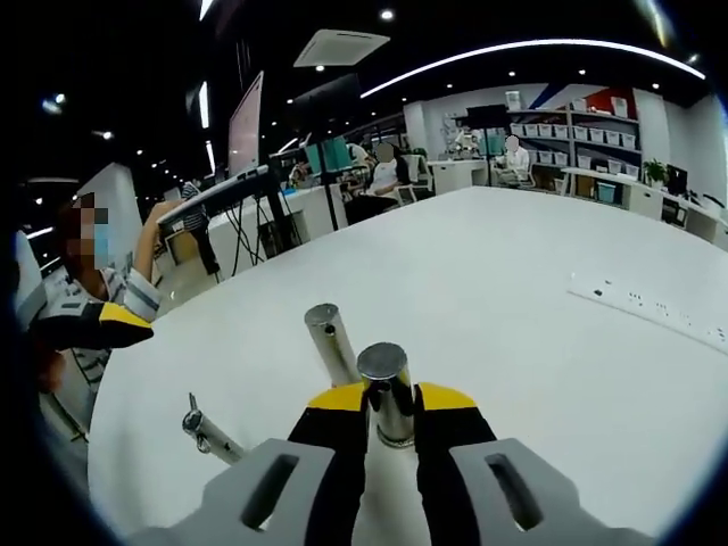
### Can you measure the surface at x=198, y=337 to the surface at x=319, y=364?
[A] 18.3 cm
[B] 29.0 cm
A

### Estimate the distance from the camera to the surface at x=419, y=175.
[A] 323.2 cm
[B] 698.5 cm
A

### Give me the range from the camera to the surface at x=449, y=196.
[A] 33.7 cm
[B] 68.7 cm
B

